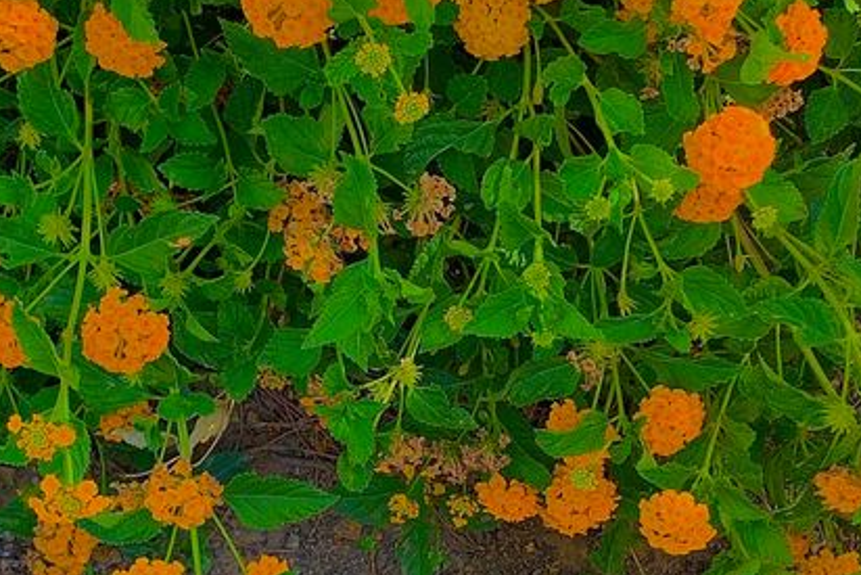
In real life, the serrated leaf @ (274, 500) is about 5.7 centimeters long.
